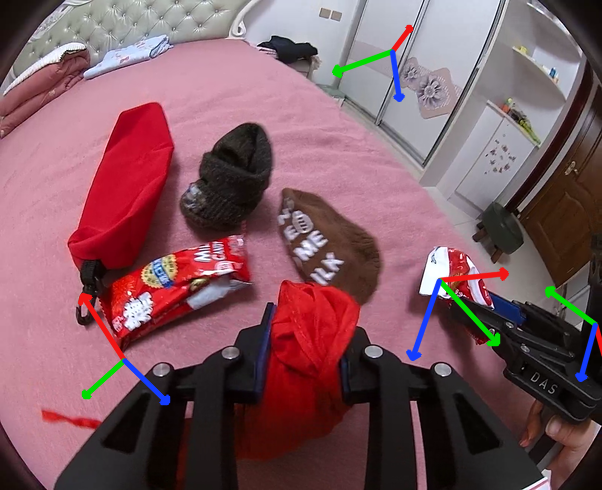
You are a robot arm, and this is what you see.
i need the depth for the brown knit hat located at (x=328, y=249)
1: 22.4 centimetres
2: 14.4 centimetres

2

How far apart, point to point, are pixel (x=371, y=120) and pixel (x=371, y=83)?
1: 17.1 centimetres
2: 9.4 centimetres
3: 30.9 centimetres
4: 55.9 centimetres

3

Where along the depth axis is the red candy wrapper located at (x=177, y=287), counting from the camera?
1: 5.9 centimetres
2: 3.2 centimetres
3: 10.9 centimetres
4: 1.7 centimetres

3

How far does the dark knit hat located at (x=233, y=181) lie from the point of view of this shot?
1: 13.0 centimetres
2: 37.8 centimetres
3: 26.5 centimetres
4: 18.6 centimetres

1

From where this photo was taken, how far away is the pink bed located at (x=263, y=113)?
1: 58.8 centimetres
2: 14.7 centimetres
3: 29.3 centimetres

3

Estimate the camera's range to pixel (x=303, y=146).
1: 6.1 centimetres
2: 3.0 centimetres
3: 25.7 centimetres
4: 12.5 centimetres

3

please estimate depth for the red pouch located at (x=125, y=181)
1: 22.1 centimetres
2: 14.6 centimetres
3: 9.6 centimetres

2

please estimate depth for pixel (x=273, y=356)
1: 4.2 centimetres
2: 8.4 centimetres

2

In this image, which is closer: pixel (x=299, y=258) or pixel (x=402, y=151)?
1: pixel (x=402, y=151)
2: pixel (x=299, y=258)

2

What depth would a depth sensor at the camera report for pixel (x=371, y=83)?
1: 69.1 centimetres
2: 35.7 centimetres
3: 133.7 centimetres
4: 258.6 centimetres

3

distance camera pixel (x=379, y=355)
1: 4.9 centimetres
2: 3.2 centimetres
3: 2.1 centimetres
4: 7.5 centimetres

4

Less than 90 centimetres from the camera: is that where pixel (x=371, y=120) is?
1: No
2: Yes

1

